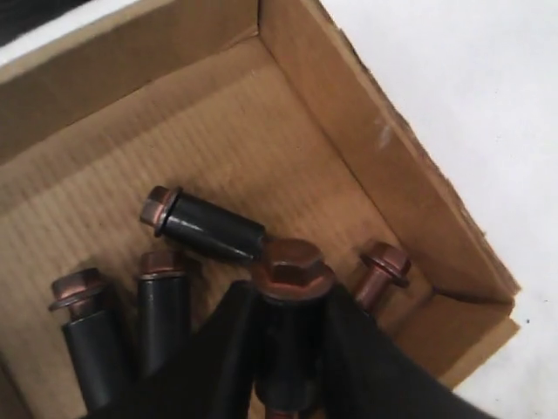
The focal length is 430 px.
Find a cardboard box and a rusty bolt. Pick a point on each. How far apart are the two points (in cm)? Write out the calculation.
Cardboard box: pixel (242, 102), depth ≈ 18.3 cm
Rusty bolt: pixel (388, 264), depth ≈ 16.0 cm
Difference in the image plane ≈ 8.6 cm
Depth difference = 18.3 - 16.0 = 2.3 cm
Distance = √(difference in the image plane² + depth difference²) = √(8.6² + 2.3²) = 8.9 cm
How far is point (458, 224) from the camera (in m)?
0.147
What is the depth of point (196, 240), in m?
0.155
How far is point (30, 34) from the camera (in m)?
0.176
